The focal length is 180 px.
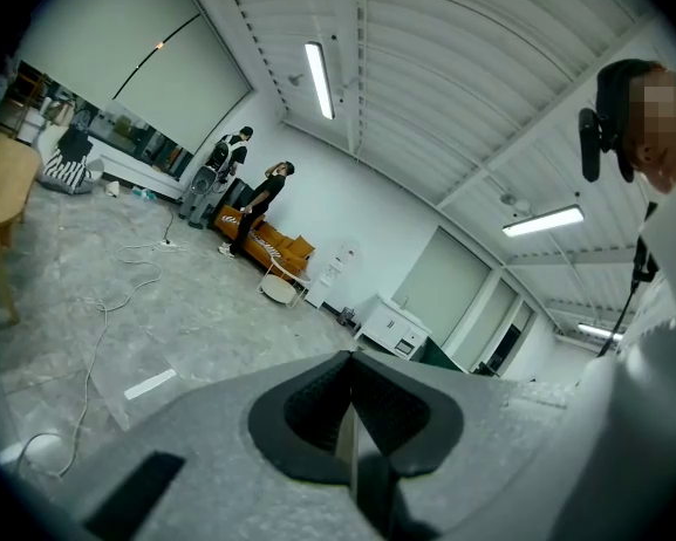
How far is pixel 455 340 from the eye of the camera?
3008 mm

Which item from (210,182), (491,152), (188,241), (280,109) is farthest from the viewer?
(280,109)

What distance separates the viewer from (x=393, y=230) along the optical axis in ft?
10.308

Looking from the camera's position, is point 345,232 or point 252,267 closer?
point 252,267

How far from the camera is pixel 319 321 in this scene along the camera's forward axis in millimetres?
2528

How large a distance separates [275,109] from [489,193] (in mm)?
4404

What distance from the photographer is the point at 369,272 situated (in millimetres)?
3187

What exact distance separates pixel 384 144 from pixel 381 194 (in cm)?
92.6

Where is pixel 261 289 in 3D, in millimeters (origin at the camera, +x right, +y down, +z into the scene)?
(-1003, 257, 2245)

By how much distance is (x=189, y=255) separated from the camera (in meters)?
1.683

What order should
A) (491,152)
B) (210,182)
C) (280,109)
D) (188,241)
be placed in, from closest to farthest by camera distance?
(491,152), (188,241), (210,182), (280,109)

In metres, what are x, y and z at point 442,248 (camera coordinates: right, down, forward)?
(2.020, -0.416, 3.094)

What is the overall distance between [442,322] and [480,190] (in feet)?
8.289

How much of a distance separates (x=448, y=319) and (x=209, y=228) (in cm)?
490.4

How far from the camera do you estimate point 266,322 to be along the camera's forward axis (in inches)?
66.23

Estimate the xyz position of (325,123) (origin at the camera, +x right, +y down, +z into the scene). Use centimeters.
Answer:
(-29.3, -290.0, 287.9)

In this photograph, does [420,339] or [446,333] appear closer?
[420,339]

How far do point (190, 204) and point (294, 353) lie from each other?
9.155 feet

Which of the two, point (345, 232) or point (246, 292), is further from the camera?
point (345, 232)

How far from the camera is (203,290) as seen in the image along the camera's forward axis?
1.403 metres

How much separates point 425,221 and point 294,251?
2521mm

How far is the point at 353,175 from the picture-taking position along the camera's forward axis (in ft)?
10.514

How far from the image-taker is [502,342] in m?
3.077
